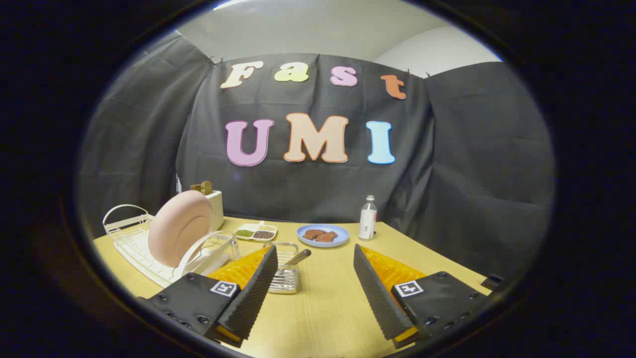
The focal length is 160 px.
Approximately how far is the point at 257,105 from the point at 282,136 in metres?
0.317

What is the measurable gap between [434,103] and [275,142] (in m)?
1.271

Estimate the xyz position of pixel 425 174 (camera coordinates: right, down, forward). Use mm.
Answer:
(729, -92, 986)

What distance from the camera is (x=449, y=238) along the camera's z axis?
0.732 metres

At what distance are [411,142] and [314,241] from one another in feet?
3.071

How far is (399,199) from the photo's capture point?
0.973m

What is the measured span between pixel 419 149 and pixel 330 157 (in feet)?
2.114

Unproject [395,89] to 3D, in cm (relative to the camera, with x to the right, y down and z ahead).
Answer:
(57.3, -86.0, 96.3)

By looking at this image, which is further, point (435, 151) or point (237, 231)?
point (435, 151)

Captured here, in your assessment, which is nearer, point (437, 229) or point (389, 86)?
point (437, 229)

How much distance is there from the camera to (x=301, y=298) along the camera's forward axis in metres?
0.255

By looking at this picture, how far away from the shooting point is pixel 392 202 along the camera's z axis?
0.974m

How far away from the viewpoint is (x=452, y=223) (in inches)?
29.13

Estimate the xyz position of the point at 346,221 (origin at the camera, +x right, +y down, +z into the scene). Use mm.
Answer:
(147, 251, 964)

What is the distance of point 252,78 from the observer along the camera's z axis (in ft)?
2.767

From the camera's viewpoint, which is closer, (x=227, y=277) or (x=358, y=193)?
(x=227, y=277)

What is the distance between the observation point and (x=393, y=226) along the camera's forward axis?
0.980 m

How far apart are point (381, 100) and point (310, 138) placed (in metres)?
0.628

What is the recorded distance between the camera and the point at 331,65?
0.904m

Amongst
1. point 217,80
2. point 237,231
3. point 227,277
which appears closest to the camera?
point 227,277

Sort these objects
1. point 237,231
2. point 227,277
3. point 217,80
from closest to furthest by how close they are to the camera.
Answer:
point 227,277
point 237,231
point 217,80

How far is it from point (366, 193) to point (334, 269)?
0.664 metres

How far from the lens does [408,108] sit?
3.188 ft
